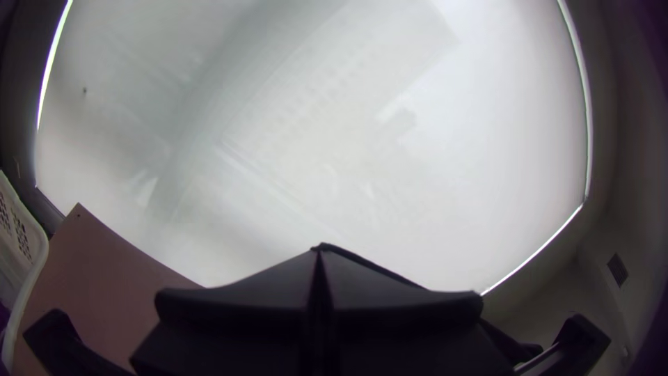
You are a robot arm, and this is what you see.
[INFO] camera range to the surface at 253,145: 460 mm
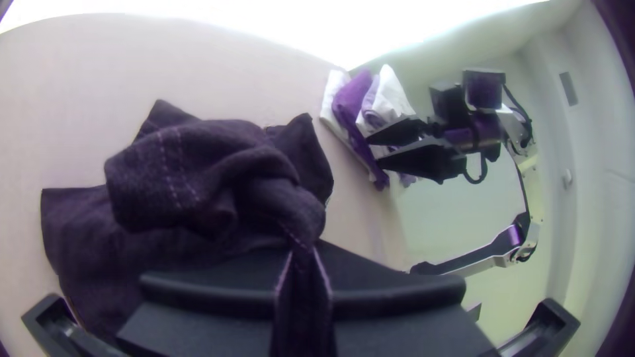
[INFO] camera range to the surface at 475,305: 710 mm
